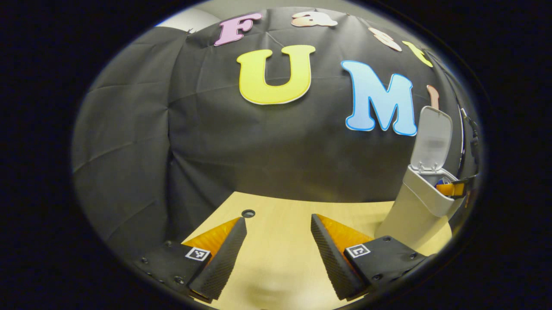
estimated depth of the spot at [299, 168] (mm):
575
the spot at [344, 191] range from camera (mm):
565
the spot at [232, 179] observed depth (mm):
670
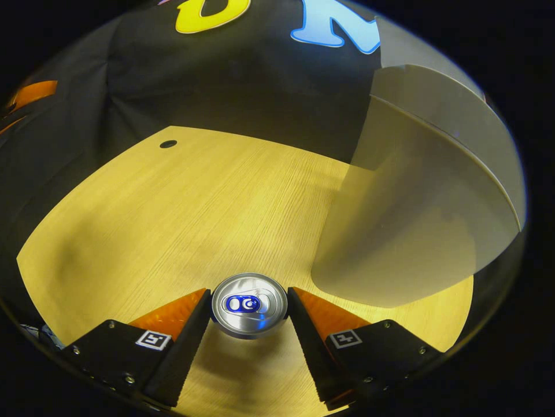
estimated depth of the spot at [247, 348] (mm):
156
the spot at [137, 280] range from camera (mm):
183
the spot at [118, 210] observed depth (mm):
257
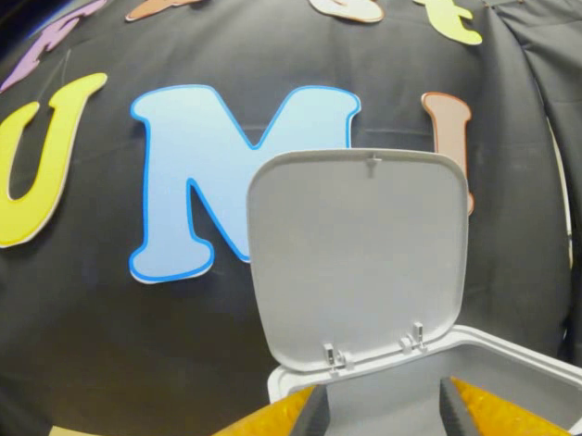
estimated depth of the spot at [335, 167] (mm):
236
the spot at [552, 274] range from camera (mm):
476
the spot at [179, 344] observed depth (mm):
418
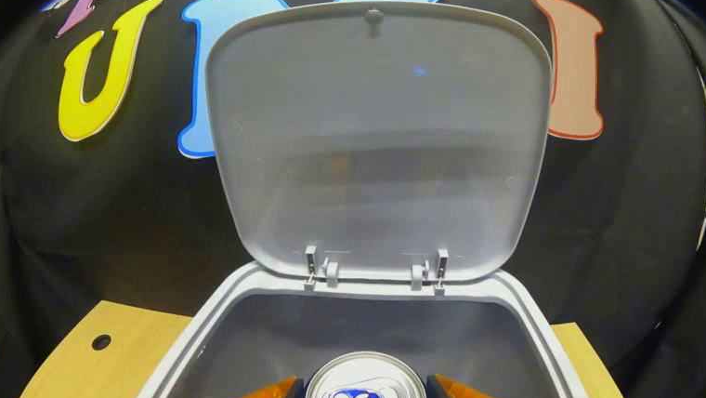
estimated depth of the spot at [461, 168] (mm):
160
the spot at [561, 299] range from camera (mm):
447
the spot at [167, 149] observed depth (mm):
369
